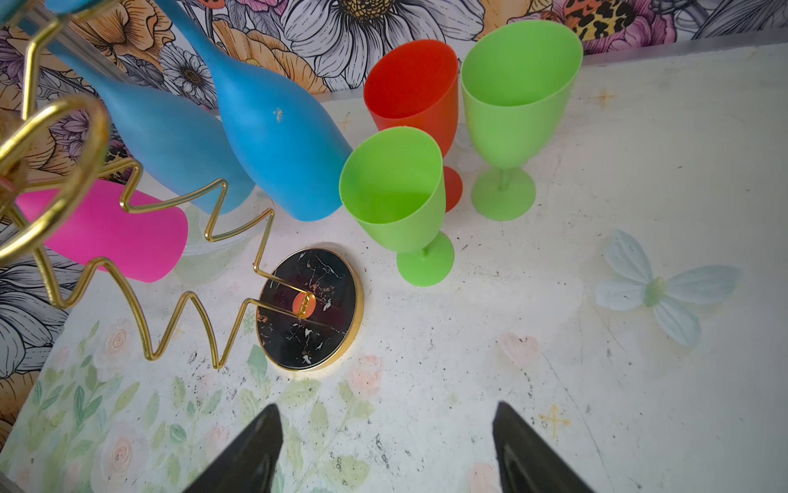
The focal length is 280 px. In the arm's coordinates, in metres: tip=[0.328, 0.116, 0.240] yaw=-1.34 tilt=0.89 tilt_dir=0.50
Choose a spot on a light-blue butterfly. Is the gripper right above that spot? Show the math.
Light-blue butterfly: at (704, 284)
Going straight down, the gripper lands at: (450, 389)
Gap right in the image ≈ 0.246 m
Gap up in the image ≈ 0.087 m
Image right, in the arm's axes = (cos(yaw), sin(yaw)) = (cos(-1.34), sin(-1.34)) = (0.229, -0.973)
Image up, in the arm's axes = (-sin(yaw), cos(yaw)) = (0.973, 0.229)
Move = gap right × image right + gap up × image up = 0.246 × (0.229, -0.973) + 0.087 × (0.973, 0.229) = (0.141, -0.219) m
Goal = tip + move = (0.328, 0.116) + (0.141, -0.219) = (0.469, -0.103) m
Length of the move = √(0.141² + (-0.219)²) = 0.260 m
Lined up (within 0.02 m)? 0.260 ≥ 0.02, so no
